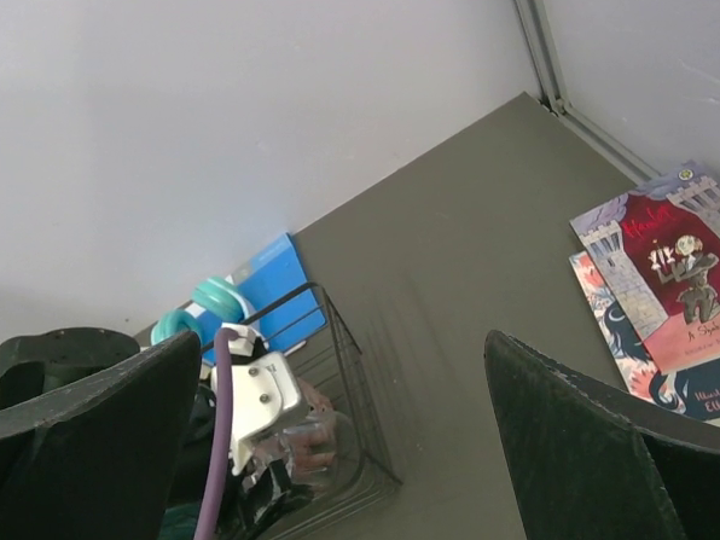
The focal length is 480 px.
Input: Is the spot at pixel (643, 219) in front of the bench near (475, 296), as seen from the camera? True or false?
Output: true
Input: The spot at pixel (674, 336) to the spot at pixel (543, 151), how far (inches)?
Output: Roughly 13.2 inches.
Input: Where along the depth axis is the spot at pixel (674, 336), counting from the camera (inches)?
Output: It's 15.7 inches away.
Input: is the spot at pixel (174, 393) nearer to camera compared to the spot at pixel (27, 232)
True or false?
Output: true
